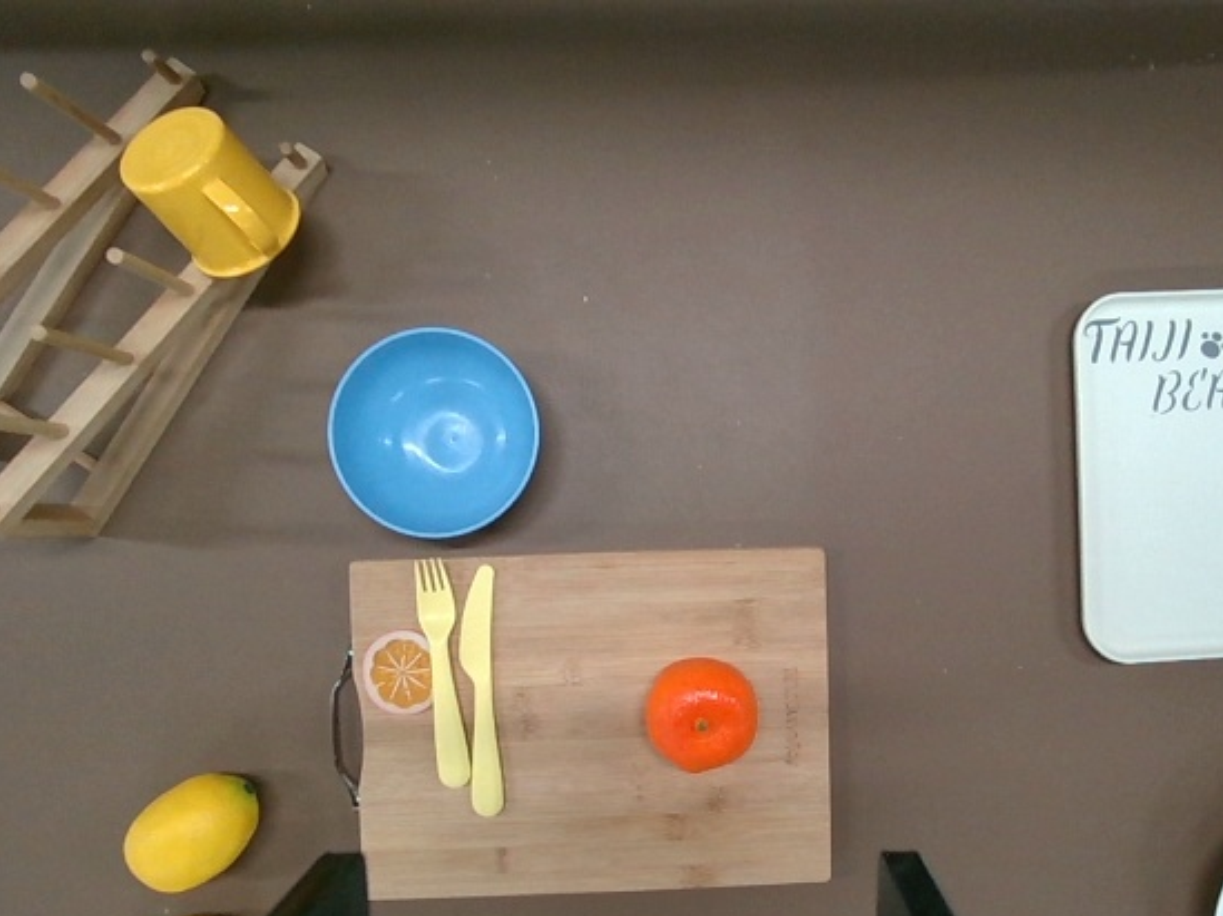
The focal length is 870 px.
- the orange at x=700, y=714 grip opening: 7.1 cm
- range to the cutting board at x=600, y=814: 60.6 cm
